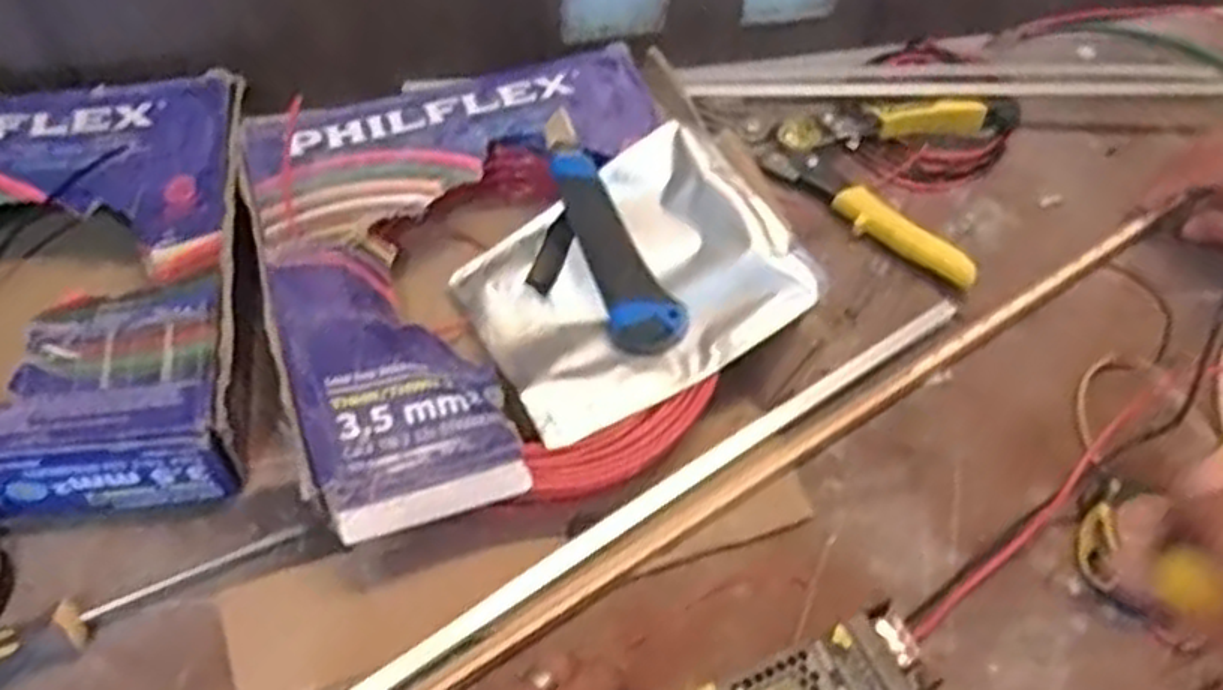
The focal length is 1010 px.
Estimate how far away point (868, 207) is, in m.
0.711
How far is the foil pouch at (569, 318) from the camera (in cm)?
60.5
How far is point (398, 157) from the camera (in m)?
0.574
